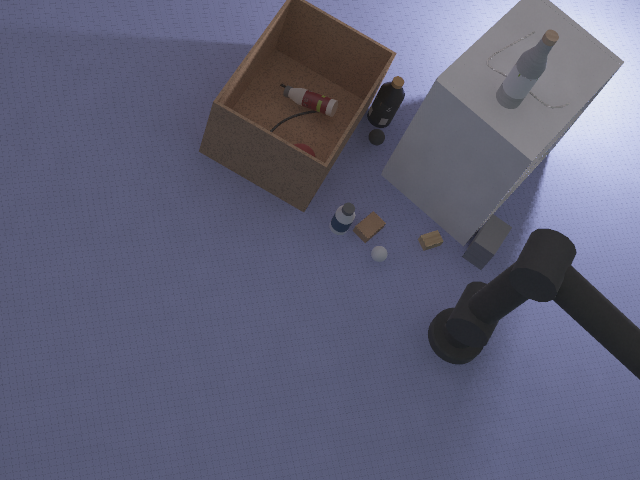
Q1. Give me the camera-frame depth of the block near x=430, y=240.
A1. 271 cm

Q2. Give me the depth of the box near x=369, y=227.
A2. 268 cm

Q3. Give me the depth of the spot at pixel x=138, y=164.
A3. 263 cm

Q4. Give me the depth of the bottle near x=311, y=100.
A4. 278 cm

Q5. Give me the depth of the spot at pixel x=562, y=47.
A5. 257 cm

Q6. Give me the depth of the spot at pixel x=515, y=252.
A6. 279 cm

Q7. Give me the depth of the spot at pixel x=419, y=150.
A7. 263 cm

